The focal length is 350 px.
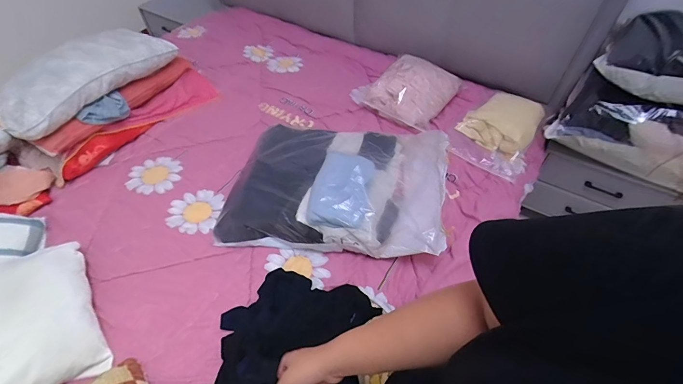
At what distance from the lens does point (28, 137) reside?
1.061 metres

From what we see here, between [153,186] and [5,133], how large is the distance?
47.2 cm

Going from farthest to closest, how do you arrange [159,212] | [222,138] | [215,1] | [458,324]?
[215,1] > [222,138] > [159,212] > [458,324]

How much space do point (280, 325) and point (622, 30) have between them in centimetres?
125.2

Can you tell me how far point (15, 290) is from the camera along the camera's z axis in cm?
76.3

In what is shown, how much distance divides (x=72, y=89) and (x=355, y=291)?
103.7 centimetres

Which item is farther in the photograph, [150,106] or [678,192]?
[150,106]

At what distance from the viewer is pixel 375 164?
983mm

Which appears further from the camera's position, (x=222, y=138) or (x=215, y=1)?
(x=215, y=1)

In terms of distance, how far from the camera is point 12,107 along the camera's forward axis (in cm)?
108.3

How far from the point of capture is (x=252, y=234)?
98.1cm

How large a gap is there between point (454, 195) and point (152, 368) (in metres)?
0.918

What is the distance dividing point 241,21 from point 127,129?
2.825ft

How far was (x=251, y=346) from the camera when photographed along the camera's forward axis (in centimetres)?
78.4

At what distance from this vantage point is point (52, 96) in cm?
104.5

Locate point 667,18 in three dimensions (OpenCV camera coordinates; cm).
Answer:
(93.2, -49.6, 101.2)

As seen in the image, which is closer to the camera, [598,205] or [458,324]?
[458,324]

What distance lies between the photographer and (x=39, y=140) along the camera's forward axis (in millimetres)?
1067

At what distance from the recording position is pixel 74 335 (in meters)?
0.803

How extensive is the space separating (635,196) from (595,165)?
0.542 feet

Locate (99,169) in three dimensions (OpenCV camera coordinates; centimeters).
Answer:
(-82.2, -7.8, 120.4)

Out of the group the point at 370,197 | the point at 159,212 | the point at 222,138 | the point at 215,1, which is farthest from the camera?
the point at 215,1

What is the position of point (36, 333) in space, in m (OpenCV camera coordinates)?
(-0.655, 0.303, 0.760)
